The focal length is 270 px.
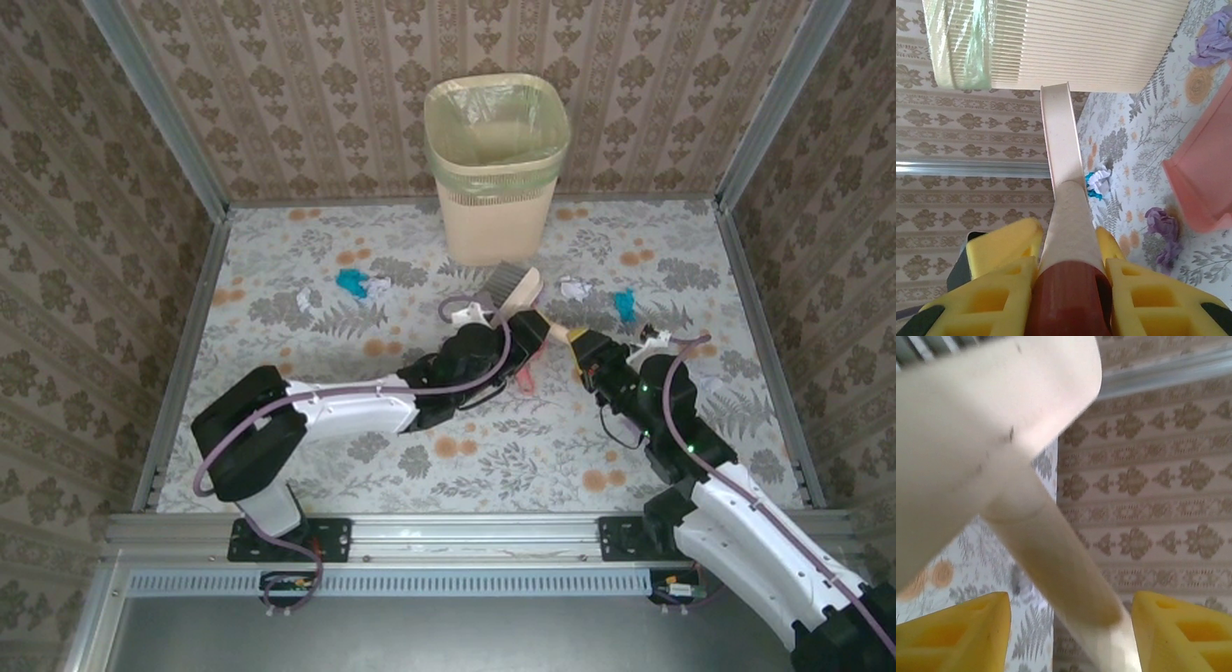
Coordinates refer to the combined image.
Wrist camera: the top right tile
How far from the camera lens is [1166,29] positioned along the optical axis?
0.349 meters

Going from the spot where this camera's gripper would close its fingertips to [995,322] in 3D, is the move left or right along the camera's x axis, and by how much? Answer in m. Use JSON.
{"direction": "left", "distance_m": 0.018}

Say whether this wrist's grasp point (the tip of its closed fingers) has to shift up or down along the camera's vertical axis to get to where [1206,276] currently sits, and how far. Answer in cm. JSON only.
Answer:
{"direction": "down", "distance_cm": 8.3}

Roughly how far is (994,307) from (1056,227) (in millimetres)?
39

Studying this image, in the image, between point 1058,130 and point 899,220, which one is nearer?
point 1058,130

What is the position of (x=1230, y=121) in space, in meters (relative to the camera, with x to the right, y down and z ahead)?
(0.167, -0.047, 0.268)

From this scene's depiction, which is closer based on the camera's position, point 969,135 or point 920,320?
point 920,320

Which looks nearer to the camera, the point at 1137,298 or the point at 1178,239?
the point at 1137,298

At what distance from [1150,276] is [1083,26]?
312 millimetres

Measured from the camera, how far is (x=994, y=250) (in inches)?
5.36

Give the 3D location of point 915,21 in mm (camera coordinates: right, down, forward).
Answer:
(-288, -285, 530)

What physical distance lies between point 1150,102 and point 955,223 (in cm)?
70.5

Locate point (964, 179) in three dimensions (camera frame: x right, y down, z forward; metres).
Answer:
(-0.343, 0.040, 0.943)

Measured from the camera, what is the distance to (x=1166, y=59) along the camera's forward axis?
376mm

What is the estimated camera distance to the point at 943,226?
0.846 m

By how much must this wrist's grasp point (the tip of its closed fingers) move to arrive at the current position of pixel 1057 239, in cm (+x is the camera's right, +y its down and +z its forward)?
(-0.5, -1.0, 0.4)

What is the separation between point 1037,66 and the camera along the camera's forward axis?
35.2cm

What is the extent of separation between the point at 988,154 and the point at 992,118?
0.610 feet

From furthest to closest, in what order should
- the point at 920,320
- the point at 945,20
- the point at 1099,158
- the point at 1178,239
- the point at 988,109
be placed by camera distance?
the point at 988,109 → the point at 1099,158 → the point at 1178,239 → the point at 945,20 → the point at 920,320

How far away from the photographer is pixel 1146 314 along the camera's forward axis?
0.062 meters

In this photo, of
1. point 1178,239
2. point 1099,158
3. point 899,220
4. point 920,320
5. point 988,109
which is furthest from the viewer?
point 899,220

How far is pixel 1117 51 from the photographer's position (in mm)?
358

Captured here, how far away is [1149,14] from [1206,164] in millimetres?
195

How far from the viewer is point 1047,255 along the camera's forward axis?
0.298 ft

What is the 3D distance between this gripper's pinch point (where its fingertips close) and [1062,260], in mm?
13

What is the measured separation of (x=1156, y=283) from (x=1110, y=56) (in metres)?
0.342

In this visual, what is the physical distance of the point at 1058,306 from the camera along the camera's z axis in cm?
6.6
